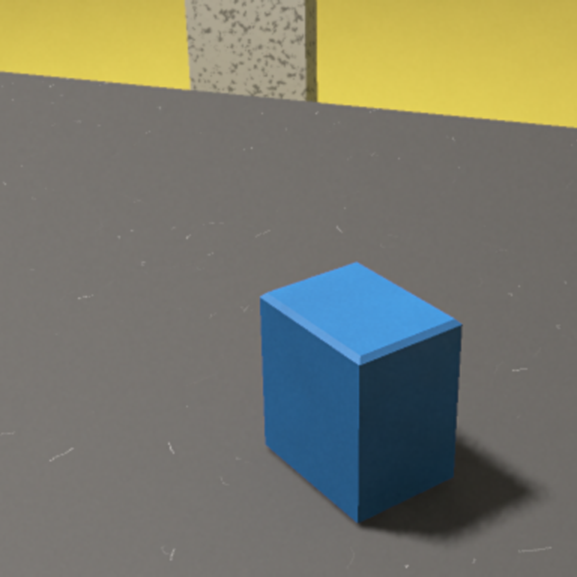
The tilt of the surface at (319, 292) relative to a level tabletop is 0°.
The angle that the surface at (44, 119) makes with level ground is 0°.
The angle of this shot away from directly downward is 62°.
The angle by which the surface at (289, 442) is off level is 90°.
